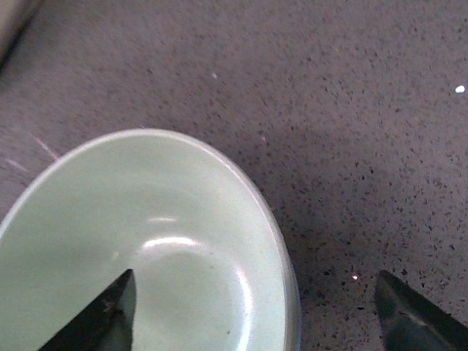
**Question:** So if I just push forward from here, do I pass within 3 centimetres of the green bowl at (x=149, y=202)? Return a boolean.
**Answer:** false

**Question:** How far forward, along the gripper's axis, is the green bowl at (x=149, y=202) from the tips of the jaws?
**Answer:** around 8 centimetres

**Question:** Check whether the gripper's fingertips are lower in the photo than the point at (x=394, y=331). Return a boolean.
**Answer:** false

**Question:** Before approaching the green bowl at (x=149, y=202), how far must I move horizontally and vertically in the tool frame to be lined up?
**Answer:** left 4 centimetres, down 3 centimetres

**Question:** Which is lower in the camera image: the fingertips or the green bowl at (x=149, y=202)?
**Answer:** the fingertips

